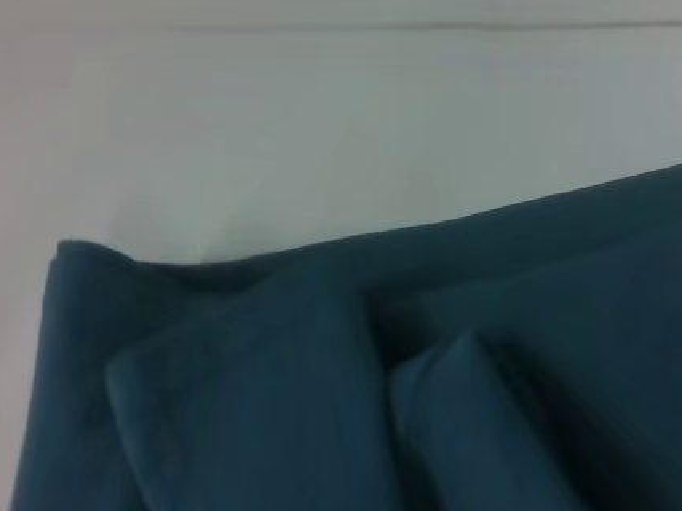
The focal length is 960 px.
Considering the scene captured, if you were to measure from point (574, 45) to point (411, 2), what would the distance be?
0.286ft

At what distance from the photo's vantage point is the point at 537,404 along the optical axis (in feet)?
0.976

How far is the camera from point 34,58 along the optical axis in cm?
55.8

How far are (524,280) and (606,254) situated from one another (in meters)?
0.028

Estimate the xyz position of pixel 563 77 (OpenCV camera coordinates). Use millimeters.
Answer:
(85, -68, 367)

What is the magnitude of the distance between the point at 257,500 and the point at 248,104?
0.216 meters

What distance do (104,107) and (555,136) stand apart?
0.250 meters

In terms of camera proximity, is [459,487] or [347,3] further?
[347,3]

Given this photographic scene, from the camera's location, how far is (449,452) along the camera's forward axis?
27.8 centimetres

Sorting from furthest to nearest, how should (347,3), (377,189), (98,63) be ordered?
(98,63) → (347,3) → (377,189)

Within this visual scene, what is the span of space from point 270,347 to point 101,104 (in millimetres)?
240

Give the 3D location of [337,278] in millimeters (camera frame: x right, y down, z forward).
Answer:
(-1, 9, 356)

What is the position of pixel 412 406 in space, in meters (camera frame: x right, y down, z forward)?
(0.022, 0.046, 0.290)

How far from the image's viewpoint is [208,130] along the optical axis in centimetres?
45.5

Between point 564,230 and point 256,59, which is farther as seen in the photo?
point 256,59

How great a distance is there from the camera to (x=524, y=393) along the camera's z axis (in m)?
0.298

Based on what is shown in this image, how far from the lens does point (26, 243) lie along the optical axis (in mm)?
481

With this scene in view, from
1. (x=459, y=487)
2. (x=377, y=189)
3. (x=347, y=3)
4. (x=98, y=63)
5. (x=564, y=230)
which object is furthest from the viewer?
(x=98, y=63)

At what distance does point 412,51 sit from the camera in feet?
1.354

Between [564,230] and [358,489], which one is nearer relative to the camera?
[358,489]

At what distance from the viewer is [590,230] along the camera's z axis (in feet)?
1.064

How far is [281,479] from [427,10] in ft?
0.736

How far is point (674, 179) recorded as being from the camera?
318 mm
